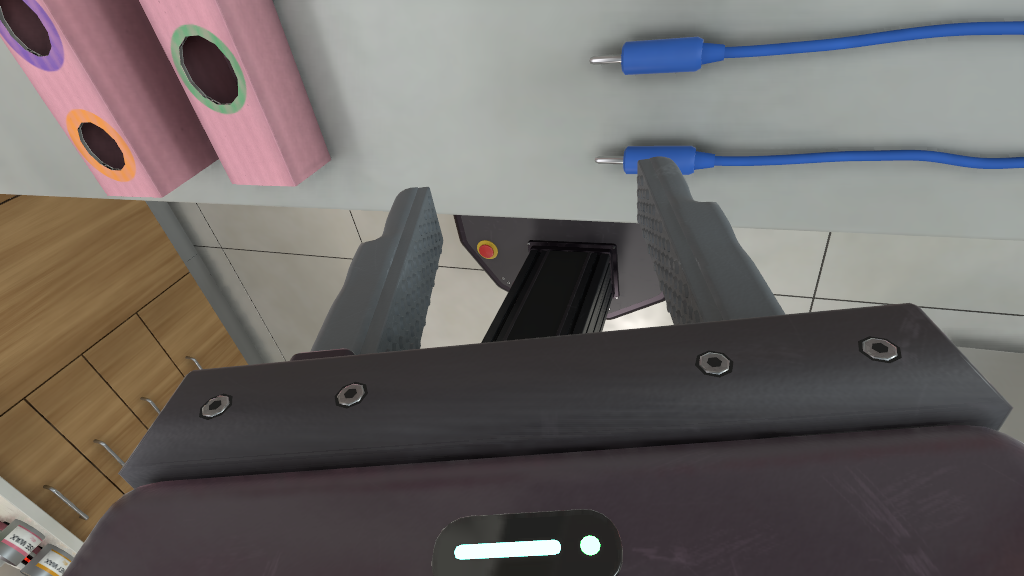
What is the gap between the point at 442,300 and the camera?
166.3 cm

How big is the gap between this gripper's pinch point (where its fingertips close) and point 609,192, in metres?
0.107

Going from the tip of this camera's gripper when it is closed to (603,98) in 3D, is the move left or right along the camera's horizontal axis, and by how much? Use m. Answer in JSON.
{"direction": "right", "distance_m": 0.033}

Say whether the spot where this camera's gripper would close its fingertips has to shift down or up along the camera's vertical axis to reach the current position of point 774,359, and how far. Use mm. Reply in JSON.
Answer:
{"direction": "down", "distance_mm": 36}

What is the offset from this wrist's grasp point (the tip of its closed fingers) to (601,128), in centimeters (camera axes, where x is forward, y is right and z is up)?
(7.8, 3.4, 4.6)

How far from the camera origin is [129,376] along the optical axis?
5.500 ft

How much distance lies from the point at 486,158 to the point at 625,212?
76mm

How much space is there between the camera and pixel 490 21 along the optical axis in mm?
227

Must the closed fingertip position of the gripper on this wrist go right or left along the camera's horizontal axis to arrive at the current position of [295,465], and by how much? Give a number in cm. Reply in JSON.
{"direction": "left", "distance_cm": 3.5}

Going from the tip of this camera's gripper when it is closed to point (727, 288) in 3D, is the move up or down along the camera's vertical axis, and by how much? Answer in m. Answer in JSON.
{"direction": "down", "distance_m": 0.026}

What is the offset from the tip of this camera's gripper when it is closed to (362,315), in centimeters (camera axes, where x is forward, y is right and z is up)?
(-5.1, -3.8, -3.2)

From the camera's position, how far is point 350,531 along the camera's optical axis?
5.8 cm

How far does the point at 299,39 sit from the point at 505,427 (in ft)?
0.865

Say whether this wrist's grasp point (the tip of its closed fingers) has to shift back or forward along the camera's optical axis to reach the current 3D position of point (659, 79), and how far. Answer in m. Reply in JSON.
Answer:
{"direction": "forward", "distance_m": 0.057}

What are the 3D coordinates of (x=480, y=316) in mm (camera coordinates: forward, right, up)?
(1651, -99, -89)

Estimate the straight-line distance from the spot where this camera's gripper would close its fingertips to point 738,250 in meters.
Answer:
0.068

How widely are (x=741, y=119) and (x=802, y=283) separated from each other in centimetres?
116.0

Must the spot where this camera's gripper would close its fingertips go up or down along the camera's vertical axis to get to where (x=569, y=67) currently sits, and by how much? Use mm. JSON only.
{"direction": "up", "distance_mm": 69}

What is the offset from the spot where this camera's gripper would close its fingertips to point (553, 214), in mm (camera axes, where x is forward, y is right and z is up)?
(115, 15, 12)

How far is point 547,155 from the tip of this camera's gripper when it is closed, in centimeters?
10.4
